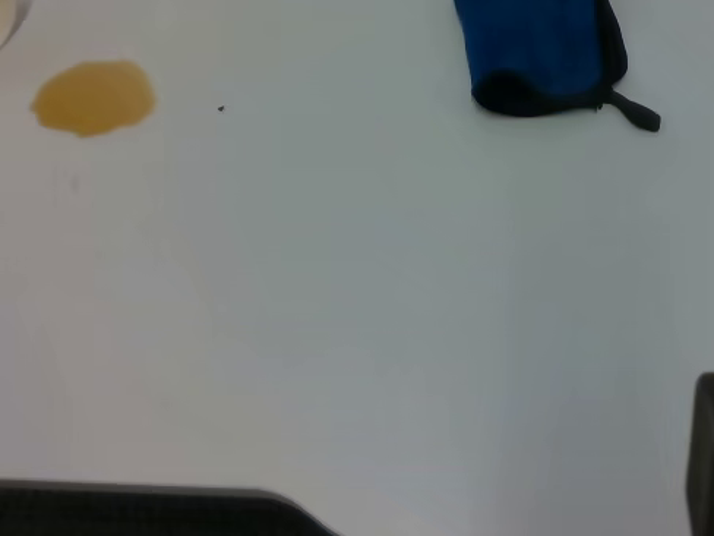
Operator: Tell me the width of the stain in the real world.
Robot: 2.9 inches, roughly.
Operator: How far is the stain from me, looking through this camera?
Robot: 23.5 inches.
